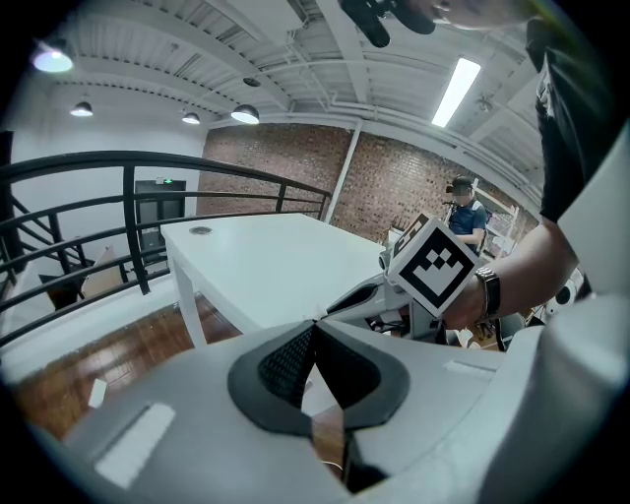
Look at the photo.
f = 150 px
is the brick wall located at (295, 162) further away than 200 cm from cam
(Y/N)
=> Y
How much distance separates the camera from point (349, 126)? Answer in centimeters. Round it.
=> Point (349, 126) sits about 250 cm away.
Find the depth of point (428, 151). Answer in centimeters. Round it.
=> Approximately 213 cm.
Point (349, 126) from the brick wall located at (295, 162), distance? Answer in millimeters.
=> Around 1438 mm, point to point.
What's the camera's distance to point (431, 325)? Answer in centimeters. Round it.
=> Estimated at 11 cm.
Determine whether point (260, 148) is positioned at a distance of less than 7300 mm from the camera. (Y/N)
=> Y
